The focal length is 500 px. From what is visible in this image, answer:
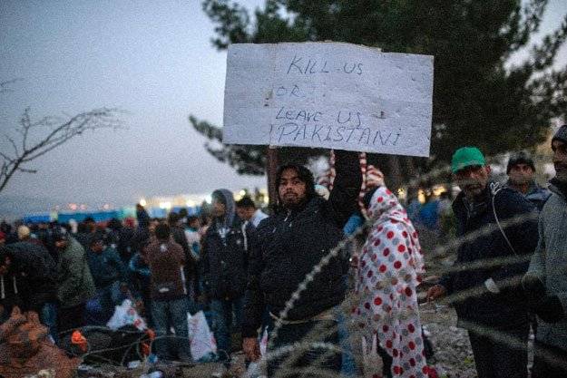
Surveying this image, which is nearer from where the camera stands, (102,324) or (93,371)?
(93,371)

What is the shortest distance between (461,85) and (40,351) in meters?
12.6

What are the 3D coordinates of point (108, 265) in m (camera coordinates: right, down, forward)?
(-2.79, 1.22, 8.04)

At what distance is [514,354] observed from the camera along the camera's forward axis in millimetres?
2844

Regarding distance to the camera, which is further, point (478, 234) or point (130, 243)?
point (130, 243)

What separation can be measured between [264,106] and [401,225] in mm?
1712

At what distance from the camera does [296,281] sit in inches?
105

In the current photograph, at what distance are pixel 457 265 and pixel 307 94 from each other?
54.6 inches

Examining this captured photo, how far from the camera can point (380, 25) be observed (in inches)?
502

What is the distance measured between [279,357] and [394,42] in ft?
36.7

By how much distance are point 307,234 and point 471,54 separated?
39.7 feet

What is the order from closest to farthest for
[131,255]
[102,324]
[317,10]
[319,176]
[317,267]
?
[317,267] < [319,176] < [102,324] < [131,255] < [317,10]

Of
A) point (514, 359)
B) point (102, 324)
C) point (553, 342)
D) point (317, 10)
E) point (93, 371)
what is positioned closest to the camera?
point (553, 342)

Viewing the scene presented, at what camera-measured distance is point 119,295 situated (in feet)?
26.4

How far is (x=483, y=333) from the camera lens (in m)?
2.95

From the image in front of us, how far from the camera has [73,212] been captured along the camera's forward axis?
101 feet

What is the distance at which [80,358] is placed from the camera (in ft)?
13.9

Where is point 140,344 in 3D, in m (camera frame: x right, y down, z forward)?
(-1.72, 1.86, 6.04)

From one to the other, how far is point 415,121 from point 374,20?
1139 centimetres

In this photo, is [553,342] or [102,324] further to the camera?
[102,324]

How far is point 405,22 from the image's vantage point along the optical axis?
40.9ft

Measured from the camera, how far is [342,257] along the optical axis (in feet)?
9.48

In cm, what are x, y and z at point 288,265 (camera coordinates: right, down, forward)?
(2, 41, 269)
